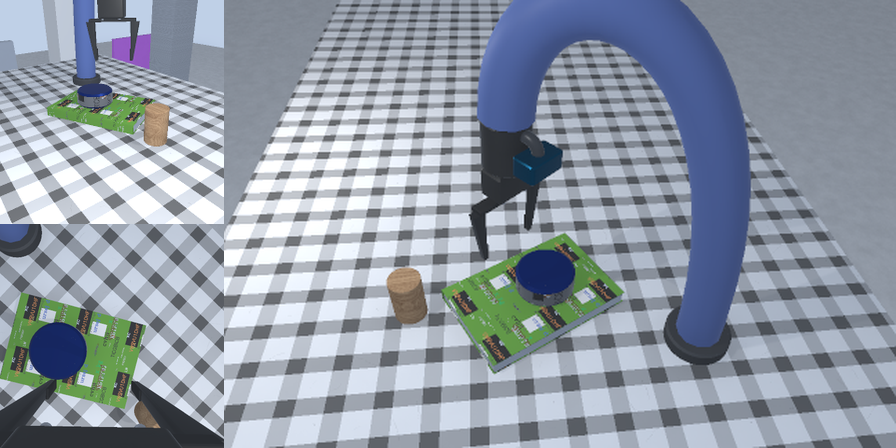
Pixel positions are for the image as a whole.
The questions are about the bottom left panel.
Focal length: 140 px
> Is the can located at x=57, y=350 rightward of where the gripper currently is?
no
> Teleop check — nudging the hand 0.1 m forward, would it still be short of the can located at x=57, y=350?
no
